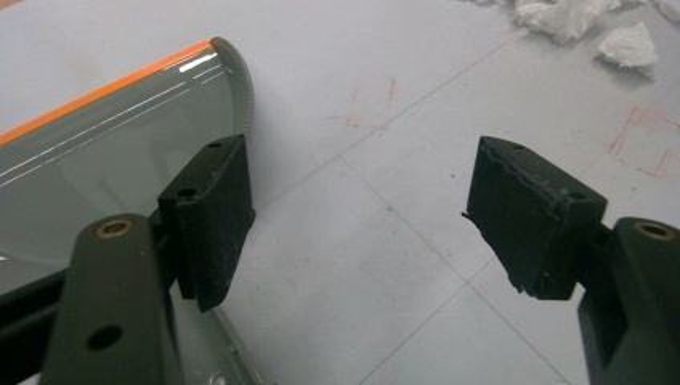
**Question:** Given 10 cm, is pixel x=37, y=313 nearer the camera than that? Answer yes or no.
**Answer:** Yes

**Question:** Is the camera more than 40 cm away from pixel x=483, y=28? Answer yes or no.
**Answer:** No

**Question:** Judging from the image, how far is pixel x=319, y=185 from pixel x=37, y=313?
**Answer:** 13.1 cm

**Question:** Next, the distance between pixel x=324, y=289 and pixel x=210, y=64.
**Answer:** 16.5 cm

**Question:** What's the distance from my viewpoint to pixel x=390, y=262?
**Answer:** 16.1 cm

